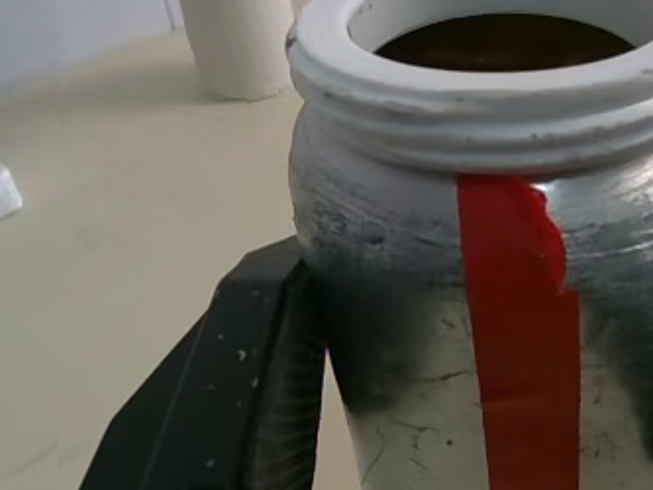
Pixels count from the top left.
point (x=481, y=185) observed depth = 6.2 centimetres
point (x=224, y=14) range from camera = 51.0 centimetres
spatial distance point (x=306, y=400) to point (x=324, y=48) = 3.6 centimetres
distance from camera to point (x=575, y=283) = 6.4 centimetres
